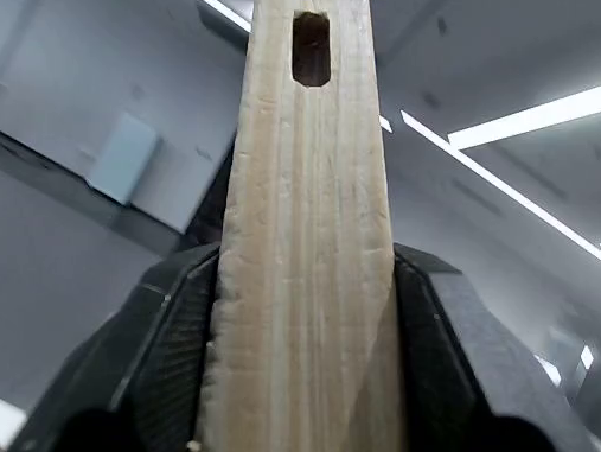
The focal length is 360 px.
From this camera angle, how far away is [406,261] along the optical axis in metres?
0.081

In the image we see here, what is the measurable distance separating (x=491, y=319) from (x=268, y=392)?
0.043 meters

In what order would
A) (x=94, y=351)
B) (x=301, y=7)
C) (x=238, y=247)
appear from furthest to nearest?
1. (x=301, y=7)
2. (x=238, y=247)
3. (x=94, y=351)

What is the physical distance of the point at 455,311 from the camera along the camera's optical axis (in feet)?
0.211

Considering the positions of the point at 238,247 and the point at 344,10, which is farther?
the point at 344,10

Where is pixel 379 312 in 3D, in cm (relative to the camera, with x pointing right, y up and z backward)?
(1.7, -1.9, -7.6)

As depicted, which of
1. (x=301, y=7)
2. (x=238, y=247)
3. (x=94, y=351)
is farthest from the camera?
(x=301, y=7)

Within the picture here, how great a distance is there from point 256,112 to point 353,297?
54 millimetres

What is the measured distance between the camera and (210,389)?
0.069m

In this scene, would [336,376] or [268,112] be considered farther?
[268,112]

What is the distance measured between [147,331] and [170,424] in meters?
0.016

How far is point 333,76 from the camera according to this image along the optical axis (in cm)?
10.1

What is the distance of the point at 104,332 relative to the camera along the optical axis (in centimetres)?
6.1

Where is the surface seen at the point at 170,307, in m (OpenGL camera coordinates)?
(-0.024, -0.015, -0.066)

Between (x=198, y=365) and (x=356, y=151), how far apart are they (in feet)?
0.205

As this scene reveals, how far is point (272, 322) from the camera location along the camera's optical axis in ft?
0.242

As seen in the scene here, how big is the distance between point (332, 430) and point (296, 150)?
0.207ft

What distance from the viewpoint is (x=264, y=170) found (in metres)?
0.089

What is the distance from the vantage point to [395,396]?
70 mm

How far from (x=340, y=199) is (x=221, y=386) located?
4.8cm

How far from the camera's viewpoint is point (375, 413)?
0.068 metres

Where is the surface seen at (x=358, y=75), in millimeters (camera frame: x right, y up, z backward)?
(17, 43, -102)

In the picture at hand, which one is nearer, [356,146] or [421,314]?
[421,314]
